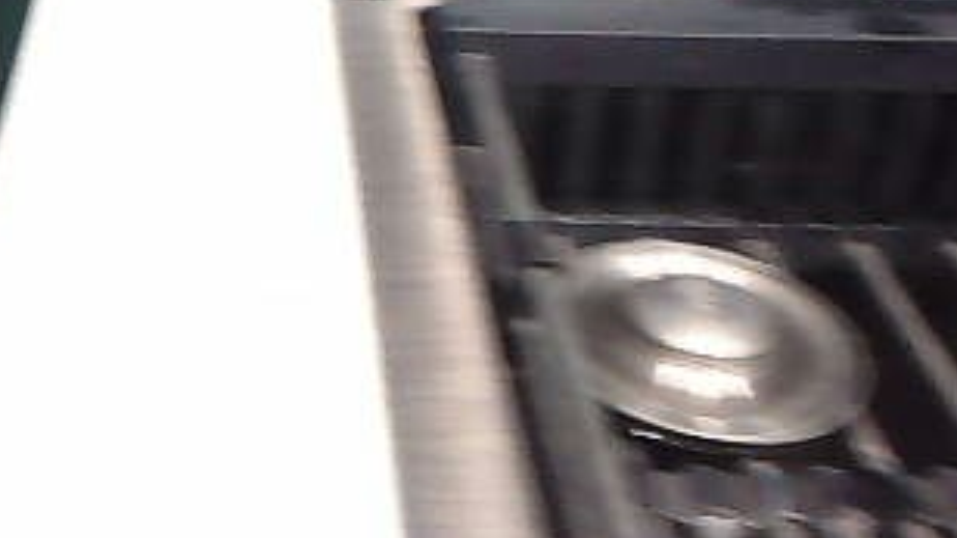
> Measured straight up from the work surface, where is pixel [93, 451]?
0.0 cm.
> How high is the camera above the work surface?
17.9 cm.
